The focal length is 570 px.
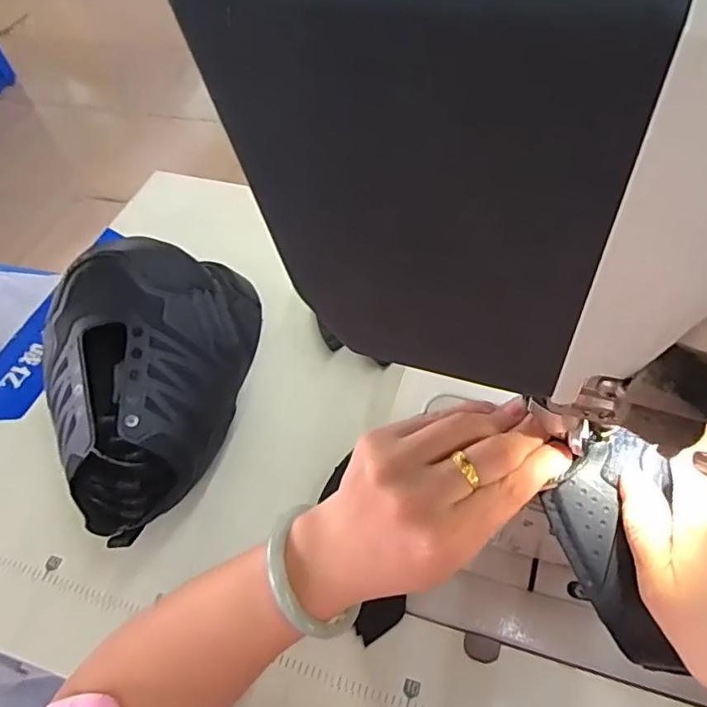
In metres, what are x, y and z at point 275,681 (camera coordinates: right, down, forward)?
(-0.054, 0.230, 0.399)

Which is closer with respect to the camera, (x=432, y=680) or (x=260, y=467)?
(x=432, y=680)

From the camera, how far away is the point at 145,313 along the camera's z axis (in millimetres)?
462

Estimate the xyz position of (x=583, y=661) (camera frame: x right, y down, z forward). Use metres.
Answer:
(0.158, 0.210, 0.371)

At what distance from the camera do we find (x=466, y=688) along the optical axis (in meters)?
0.382

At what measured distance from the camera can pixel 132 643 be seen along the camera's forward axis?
0.324 m

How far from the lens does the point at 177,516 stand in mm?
479

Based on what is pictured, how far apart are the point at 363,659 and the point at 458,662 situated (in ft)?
0.222

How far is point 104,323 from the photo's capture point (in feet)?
1.500

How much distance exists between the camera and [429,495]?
0.232 meters

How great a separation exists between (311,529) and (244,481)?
0.230 meters

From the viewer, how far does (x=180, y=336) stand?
46.9 centimetres

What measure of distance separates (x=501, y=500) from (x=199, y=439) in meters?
0.284

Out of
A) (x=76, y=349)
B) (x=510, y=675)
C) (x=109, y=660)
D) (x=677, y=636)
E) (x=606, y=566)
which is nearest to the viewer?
(x=677, y=636)

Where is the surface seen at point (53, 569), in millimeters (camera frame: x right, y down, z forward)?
(-235, 172, 468)

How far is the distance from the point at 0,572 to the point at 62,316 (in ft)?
0.702

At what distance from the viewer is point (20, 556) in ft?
1.580

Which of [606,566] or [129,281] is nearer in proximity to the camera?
[606,566]

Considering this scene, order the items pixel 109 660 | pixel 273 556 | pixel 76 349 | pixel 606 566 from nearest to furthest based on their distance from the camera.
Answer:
pixel 606 566, pixel 273 556, pixel 109 660, pixel 76 349

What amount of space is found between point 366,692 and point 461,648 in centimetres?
7.2

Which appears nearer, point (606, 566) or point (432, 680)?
point (606, 566)

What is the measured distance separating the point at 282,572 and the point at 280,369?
0.294 meters

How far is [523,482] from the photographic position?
0.243 m
